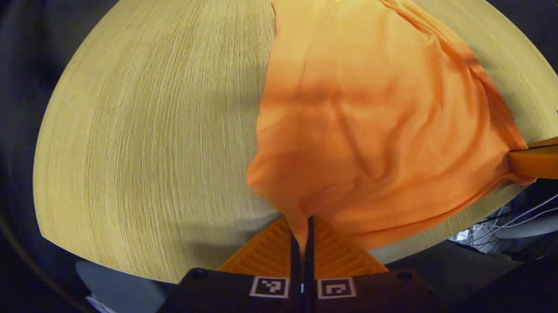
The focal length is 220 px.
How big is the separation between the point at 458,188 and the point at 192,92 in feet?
0.84

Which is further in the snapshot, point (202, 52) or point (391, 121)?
point (202, 52)

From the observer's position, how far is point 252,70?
185mm

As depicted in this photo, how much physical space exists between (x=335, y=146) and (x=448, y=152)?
10.3cm

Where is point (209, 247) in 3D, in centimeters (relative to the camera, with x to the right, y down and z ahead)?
(-5.4, 7.9, 14.7)

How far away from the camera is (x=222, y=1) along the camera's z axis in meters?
0.23

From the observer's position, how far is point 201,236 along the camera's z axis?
150mm

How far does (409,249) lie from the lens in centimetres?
13.7

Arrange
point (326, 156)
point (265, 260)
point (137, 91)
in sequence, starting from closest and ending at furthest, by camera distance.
point (265, 260) → point (326, 156) → point (137, 91)

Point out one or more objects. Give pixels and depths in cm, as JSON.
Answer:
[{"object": "pale yellow-tan wooden table", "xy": [152, 137], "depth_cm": 17.2}, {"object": "orange shirt", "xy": [371, 109], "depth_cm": 16.5}]

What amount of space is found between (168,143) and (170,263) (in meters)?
0.12

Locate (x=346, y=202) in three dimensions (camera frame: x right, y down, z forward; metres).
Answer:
(0.047, 0.038, 0.147)

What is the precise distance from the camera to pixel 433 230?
0.454 feet

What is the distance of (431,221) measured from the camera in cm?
13.7

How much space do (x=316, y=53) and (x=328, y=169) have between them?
0.415 ft

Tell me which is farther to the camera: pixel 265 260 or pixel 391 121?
pixel 391 121

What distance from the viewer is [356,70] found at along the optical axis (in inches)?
6.97

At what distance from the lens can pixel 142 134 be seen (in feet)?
0.57
